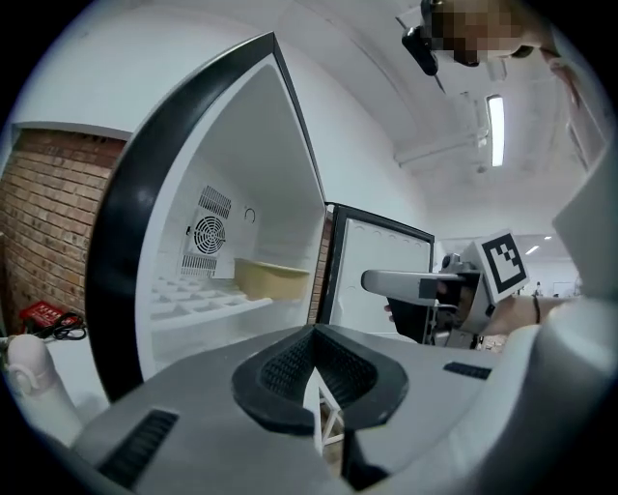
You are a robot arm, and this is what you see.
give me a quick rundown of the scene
A fisheye wrist view shows a small open fridge with a white interior, a round fan grille and a pale yellow bin on a white rack. Dark gripper jaws are in the foreground, and another gripper-like device with a square marker is on the right. Behind are a brick wall on the left, white walls and a lit ceiling lamp.
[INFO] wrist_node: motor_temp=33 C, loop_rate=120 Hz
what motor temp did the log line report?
33 C
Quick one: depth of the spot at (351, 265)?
407 millimeters
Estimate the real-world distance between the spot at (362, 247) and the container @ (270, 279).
314 millimeters
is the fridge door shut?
No, the door is standing open.
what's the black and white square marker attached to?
It's on the grey and white gripper-like device on the right.
